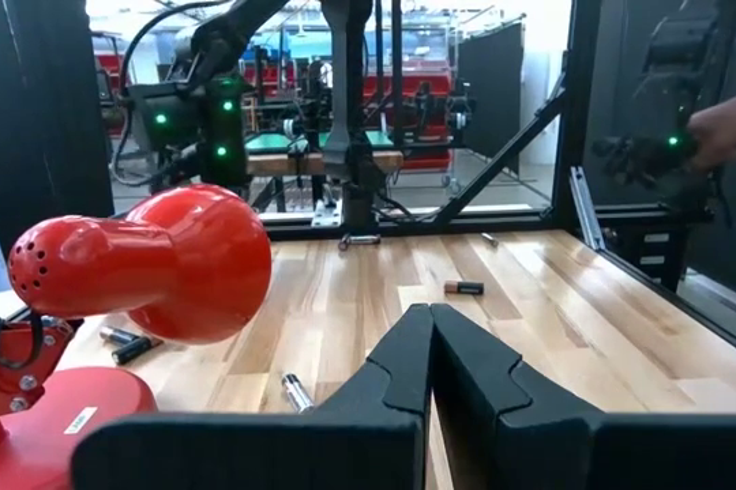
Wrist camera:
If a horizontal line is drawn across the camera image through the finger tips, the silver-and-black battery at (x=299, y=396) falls below it.
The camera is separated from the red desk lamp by 27.7 centimeters.
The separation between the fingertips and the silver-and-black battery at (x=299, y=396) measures 28.3 centimeters.
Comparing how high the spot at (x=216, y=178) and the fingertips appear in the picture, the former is higher.
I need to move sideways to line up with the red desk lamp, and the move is 15.4 centimeters left.
